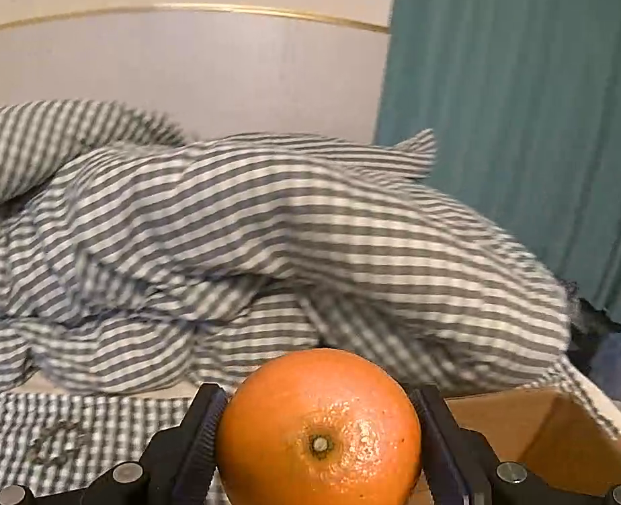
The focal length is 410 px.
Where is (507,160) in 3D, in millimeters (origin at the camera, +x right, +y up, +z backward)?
(849, 415, -1637)

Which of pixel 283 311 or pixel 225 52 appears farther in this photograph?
pixel 225 52

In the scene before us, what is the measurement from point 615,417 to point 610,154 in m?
1.786

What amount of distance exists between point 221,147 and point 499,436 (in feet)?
1.481

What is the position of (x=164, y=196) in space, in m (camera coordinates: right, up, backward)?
(-0.159, 0.063, -0.435)

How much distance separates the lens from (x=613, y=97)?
1.562m

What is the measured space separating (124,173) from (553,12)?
179.9 centimetres

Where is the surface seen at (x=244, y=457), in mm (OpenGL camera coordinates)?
(-16, -47, -88)

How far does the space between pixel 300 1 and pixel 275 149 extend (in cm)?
96.2

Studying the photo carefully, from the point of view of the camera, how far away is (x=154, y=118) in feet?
1.987

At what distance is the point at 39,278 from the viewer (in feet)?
1.545

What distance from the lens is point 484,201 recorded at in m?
1.709

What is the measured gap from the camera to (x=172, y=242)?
0.455 m

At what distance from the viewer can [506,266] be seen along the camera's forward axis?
44.7 centimetres

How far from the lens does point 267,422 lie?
3.51 inches

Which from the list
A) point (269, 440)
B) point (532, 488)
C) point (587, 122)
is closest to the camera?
point (532, 488)

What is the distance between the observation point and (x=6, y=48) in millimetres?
949

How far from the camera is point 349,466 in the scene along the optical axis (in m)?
0.082

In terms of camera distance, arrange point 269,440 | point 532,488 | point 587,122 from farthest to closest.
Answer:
point 587,122 → point 269,440 → point 532,488

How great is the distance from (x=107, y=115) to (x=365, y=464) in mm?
603

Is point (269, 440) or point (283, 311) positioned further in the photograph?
point (283, 311)

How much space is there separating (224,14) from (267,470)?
1313mm

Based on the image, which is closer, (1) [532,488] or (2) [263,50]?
(1) [532,488]
